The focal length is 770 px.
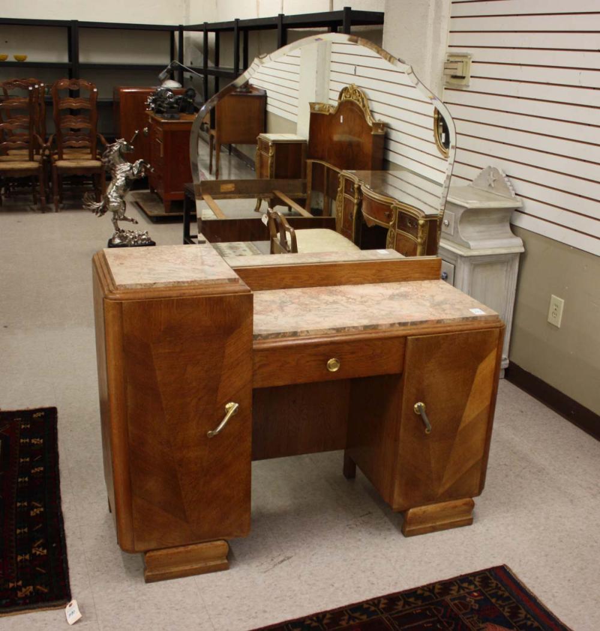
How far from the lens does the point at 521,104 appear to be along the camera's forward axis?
11.6 ft

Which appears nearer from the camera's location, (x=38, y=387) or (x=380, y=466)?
(x=380, y=466)

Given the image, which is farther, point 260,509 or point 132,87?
point 132,87

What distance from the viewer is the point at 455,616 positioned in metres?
2.15

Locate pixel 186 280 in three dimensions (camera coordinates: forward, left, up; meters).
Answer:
(2.03, 0.30, 0.09)

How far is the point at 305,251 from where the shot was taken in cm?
262

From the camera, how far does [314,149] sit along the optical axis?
2.73 m

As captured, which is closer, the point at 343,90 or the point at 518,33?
the point at 343,90

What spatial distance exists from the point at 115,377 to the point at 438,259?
4.01 feet

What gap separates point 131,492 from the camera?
212cm

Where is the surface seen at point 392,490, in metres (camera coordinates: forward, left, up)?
(2.40, -0.29, -0.55)

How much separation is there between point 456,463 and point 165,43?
313 inches

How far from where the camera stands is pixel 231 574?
2.29 meters

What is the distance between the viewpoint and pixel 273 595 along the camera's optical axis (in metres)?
2.21

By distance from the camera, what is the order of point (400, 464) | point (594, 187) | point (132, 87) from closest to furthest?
point (400, 464) < point (594, 187) < point (132, 87)

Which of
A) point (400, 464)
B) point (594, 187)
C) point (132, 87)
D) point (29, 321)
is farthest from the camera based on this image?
point (132, 87)

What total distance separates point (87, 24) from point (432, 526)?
7442 mm

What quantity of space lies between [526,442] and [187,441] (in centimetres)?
165

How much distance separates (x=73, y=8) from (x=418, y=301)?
25.4ft

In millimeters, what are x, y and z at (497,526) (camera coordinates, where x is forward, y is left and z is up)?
(2576, -665, -710)

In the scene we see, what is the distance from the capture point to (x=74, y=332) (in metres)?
4.16

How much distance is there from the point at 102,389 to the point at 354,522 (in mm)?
952

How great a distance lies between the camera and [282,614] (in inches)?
84.1
